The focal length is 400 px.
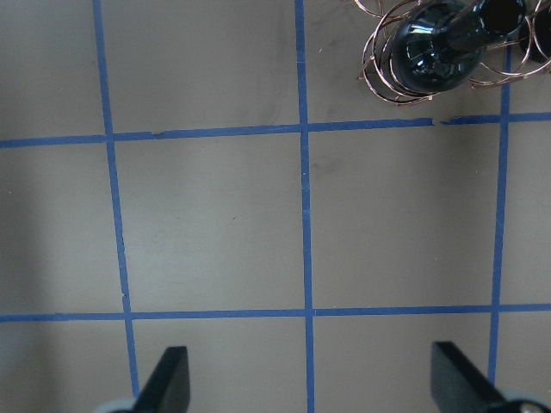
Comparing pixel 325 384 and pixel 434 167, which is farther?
pixel 325 384

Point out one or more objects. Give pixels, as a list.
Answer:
- basket (379, 60)

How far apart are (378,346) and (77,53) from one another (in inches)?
20.97

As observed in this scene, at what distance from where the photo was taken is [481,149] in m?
0.478

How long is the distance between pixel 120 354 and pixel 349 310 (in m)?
0.321

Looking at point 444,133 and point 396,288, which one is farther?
point 396,288

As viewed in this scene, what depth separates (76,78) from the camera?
491 mm

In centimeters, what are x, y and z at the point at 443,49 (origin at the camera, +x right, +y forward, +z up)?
(11.5, 28.0, 10.9)

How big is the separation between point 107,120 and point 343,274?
35.6cm

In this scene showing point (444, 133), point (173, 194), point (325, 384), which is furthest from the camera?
point (325, 384)

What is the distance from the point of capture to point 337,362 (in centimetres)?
53.5

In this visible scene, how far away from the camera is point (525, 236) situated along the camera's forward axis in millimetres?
492

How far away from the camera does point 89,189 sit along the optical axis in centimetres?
51.3

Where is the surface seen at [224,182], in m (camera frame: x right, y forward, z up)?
(-0.071, 0.502, 0.027)

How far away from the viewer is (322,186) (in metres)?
0.496

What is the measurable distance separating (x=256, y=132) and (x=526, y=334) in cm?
43.4

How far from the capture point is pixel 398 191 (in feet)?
1.614

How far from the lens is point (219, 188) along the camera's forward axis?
1.653 feet
